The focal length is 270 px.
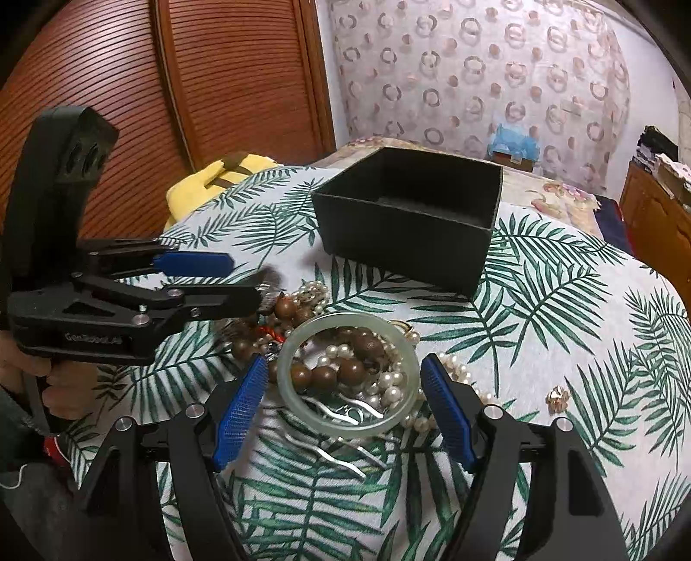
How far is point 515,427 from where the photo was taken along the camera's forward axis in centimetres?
6.1

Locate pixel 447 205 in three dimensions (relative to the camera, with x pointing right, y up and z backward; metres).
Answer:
(0.107, 0.088, -0.250)

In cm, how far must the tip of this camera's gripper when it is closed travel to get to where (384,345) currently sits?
2.2

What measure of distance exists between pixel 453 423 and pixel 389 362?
0.056m

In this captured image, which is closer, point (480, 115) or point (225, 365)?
point (225, 365)

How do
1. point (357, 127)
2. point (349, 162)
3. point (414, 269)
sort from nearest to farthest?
point (414, 269) < point (349, 162) < point (357, 127)

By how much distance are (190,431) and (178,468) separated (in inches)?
0.59

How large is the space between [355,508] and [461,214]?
0.260 metres

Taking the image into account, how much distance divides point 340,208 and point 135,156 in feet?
2.744

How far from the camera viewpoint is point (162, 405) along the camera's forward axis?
0.139 meters

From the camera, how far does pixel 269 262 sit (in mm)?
230

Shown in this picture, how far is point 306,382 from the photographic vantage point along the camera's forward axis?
124mm

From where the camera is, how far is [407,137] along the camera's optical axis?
1.846m

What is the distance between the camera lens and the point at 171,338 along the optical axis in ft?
0.592

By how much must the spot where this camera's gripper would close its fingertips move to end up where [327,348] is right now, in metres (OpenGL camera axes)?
(-0.010, 0.004, -0.021)

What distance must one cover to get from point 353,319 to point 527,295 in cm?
13.6

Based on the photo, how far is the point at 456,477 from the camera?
97 mm

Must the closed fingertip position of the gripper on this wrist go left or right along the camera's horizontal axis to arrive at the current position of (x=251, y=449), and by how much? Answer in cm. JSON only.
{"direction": "left", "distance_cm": 5.1}

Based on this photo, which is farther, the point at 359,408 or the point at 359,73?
the point at 359,73

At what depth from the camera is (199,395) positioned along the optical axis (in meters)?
0.145

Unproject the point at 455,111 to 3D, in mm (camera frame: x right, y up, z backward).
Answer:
(817, 1322, -1498)

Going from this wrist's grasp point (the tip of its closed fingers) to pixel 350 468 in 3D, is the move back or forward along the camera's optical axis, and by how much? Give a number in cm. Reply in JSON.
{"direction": "back", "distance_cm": 2.1}

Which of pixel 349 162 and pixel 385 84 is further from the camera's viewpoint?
pixel 385 84

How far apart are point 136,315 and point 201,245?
0.734ft

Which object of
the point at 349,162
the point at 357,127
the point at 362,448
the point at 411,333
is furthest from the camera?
the point at 357,127

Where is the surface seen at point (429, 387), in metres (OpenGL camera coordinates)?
(0.035, -0.039, -0.100)

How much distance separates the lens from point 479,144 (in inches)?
62.31
